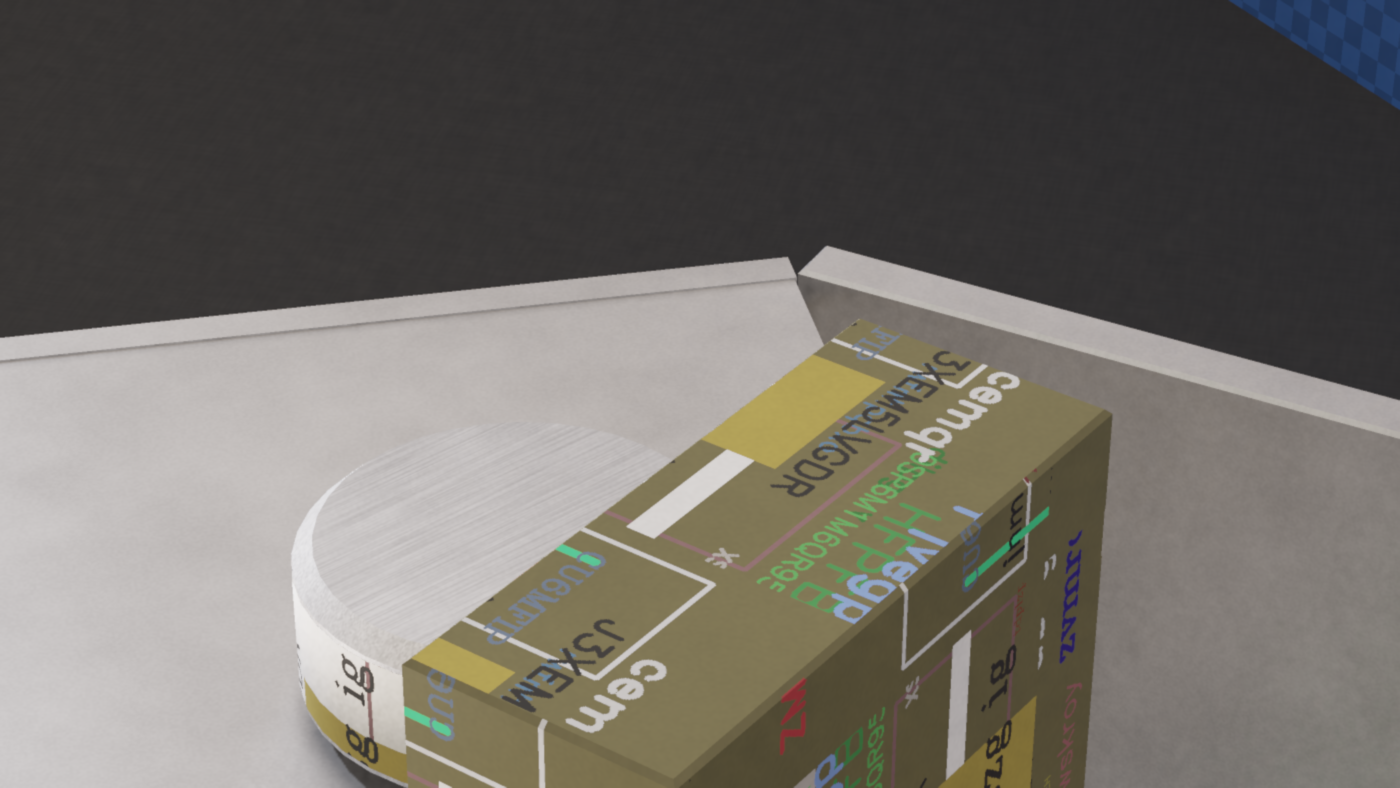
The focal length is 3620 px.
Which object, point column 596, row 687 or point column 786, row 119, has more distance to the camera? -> point column 786, row 119
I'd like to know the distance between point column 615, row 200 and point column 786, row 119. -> 0.26m
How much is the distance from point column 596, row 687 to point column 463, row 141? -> 3.61m
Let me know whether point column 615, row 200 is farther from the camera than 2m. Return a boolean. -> true
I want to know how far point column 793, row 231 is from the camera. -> 3.83m
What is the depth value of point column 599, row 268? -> 3.76m
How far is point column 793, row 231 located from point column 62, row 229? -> 0.77m
